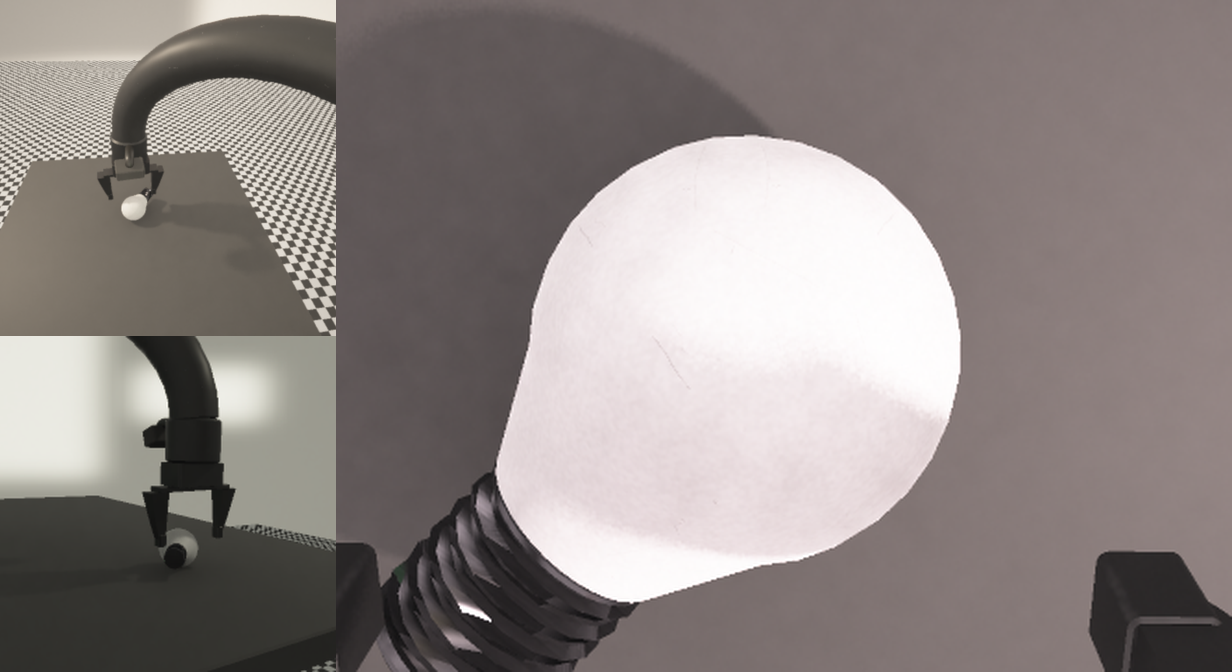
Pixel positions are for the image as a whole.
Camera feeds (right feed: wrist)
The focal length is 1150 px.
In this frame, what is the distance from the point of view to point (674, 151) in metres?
0.13

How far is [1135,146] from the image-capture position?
156mm

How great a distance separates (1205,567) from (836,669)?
0.193 feet

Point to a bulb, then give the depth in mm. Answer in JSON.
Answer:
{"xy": [681, 414], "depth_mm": 114}

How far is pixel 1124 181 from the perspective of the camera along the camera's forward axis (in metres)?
0.16

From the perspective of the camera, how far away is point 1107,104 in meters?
0.15

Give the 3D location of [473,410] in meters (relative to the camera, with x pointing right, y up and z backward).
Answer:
(-0.045, -0.011, -0.167)

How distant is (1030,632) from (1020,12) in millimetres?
93

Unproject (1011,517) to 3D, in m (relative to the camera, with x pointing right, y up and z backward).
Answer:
(0.034, -0.027, -0.172)

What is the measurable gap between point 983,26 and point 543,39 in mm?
58

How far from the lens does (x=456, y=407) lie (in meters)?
0.17

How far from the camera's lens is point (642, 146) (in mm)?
156

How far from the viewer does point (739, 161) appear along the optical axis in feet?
0.40

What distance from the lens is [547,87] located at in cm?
15.3
